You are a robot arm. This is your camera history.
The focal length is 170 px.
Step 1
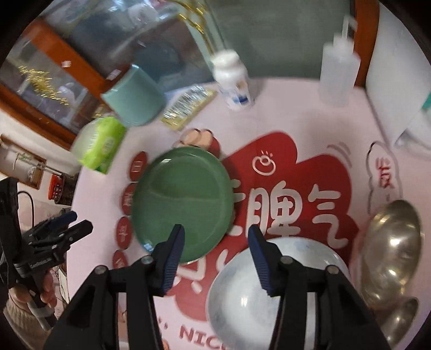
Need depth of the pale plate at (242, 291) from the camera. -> Roughly 18.2 cm
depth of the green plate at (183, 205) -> Roughly 24.6 cm
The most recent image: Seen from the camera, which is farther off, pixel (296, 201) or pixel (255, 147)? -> Pixel (255, 147)
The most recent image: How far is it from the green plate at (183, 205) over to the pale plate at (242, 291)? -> Roughly 15.2 cm
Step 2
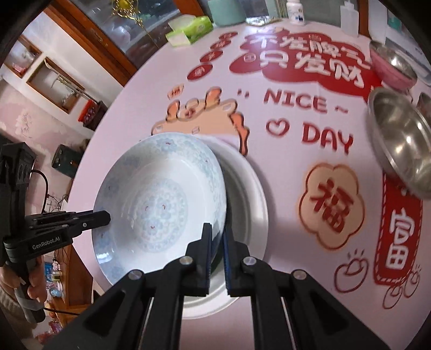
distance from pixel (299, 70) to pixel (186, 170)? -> Roughly 25.5 cm
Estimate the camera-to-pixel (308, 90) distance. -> Roughly 18.7 cm
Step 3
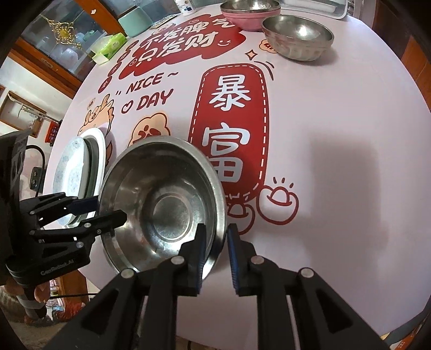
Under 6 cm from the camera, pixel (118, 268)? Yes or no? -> No
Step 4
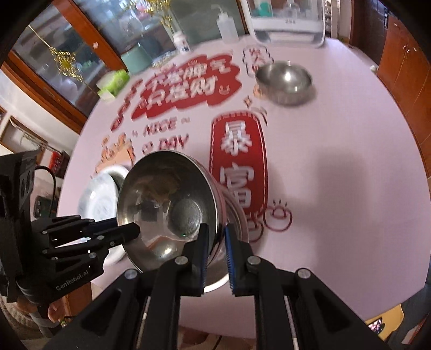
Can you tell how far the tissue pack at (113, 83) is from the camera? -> Roughly 48.6 cm
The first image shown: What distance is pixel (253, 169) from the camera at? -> Roughly 23.3 cm
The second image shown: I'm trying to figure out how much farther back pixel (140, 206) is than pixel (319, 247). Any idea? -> Roughly 4.6 cm
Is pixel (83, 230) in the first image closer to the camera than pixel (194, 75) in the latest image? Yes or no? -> Yes
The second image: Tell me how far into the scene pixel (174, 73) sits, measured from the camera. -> Roughly 31.7 cm
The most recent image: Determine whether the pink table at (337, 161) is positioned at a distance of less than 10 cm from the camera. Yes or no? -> No
